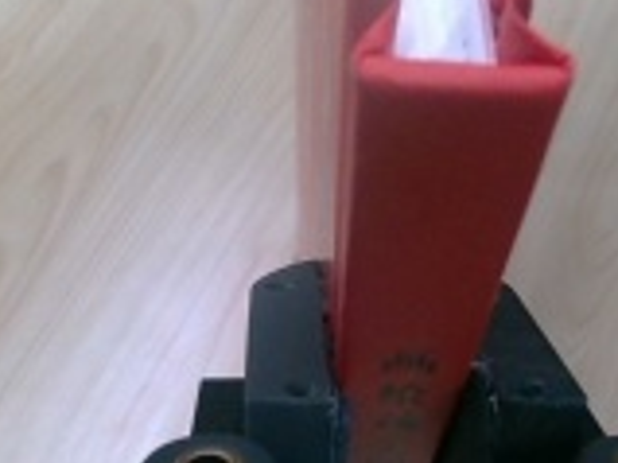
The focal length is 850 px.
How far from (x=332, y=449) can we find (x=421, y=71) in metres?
0.036

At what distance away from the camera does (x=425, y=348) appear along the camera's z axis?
3.24 inches

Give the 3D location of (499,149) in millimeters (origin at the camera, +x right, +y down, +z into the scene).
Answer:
(14, -6, 65)

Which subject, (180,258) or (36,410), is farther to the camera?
(180,258)

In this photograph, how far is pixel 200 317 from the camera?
328mm

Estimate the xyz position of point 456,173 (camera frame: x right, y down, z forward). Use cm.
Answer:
(1.1, -0.4, 6.6)

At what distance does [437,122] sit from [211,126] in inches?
13.12

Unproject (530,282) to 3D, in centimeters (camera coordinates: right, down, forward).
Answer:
(9.4, 2.2, 35.9)

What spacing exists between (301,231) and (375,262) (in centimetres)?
28.6

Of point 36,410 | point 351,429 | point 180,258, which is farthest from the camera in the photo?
point 180,258

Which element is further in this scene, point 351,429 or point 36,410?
point 36,410

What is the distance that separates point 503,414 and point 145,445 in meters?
0.233

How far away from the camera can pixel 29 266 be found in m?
0.331

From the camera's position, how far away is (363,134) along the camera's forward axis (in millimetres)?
64

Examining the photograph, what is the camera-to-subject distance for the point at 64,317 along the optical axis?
1.047ft

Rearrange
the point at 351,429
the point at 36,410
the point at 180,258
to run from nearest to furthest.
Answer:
1. the point at 351,429
2. the point at 36,410
3. the point at 180,258

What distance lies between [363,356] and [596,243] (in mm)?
320

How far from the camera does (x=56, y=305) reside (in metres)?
0.322

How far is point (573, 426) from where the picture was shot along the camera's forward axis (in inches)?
3.11

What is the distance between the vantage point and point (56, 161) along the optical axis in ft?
1.197

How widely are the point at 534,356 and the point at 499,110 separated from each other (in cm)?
3.5

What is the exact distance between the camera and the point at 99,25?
42.0 centimetres
